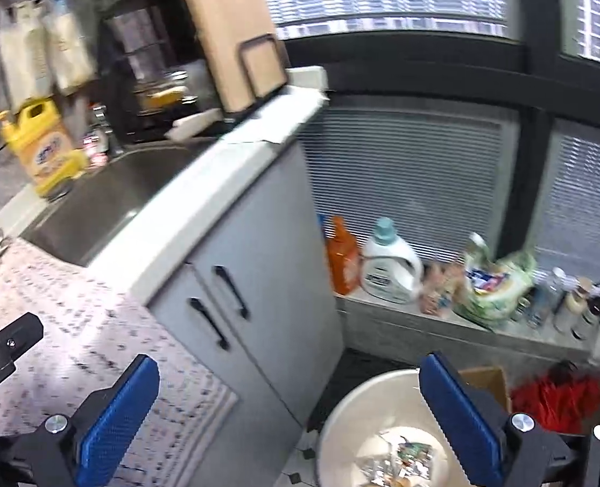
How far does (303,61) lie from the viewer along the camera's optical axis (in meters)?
0.637

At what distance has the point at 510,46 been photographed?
433mm

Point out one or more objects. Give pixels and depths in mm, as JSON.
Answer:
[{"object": "cabinet doors", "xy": [227, 307], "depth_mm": 499}, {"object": "waste bin", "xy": [401, 460], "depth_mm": 482}]

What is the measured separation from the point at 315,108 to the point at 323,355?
26.68 inches

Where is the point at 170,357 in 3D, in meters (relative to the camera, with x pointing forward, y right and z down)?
(0.375, -0.162, 0.141)

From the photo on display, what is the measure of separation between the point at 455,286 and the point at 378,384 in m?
0.457

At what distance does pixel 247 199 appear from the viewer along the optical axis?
0.501 metres

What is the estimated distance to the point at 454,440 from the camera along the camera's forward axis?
0.241ft

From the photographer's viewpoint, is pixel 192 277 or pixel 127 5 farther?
pixel 127 5

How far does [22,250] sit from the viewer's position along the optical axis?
0.427m

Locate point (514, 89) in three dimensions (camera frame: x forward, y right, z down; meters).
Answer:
(0.447, 0.377, -0.275)

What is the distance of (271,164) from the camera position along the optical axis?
1.771ft

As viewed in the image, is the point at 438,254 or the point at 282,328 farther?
the point at 438,254

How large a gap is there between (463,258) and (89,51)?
1102 mm

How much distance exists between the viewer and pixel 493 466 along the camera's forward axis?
0.054 metres

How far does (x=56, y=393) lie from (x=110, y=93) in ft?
2.136

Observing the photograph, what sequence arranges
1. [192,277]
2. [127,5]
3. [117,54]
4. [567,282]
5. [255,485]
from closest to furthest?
[192,277] < [127,5] < [117,54] < [567,282] < [255,485]

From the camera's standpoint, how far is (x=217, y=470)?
53.2cm
